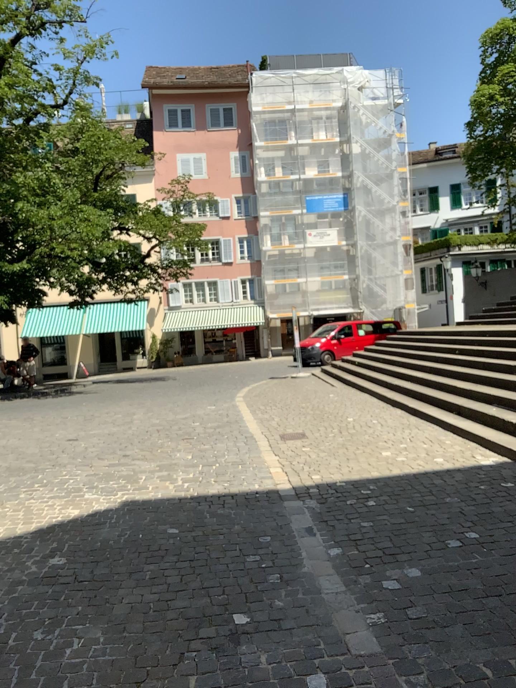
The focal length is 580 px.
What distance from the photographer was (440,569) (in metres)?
3.33

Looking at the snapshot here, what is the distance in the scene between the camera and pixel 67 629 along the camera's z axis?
2934mm

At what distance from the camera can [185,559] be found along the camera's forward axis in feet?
12.3

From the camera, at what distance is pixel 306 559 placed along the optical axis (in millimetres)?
3637

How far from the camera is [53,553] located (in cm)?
390

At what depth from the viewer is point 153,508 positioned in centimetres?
481

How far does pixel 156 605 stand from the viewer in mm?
3156

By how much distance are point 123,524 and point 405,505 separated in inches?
86.0

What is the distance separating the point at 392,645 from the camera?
103 inches

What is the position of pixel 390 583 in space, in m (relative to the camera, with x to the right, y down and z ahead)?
(0.73, 1.34, 3.22)

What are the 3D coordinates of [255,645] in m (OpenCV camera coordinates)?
(-0.02, 1.41, 2.70)

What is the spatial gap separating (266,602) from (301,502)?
167 cm

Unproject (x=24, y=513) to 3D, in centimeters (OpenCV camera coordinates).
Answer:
(-194, 142, 478)

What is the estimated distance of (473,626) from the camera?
2711 millimetres
